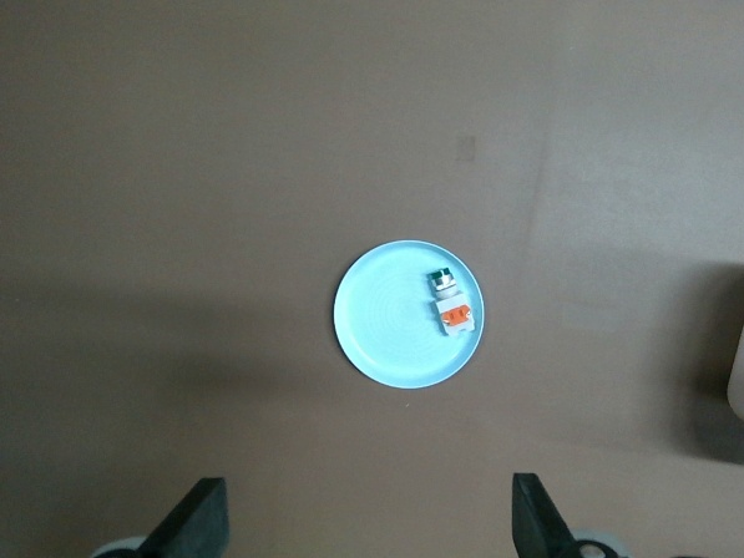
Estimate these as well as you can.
How far am I from the round light-blue plate at (388,318), measured at the fingertips? Tell me briefly. Answer: The round light-blue plate at (388,318) is located 44.4 centimeters from the end effector's fingertips.
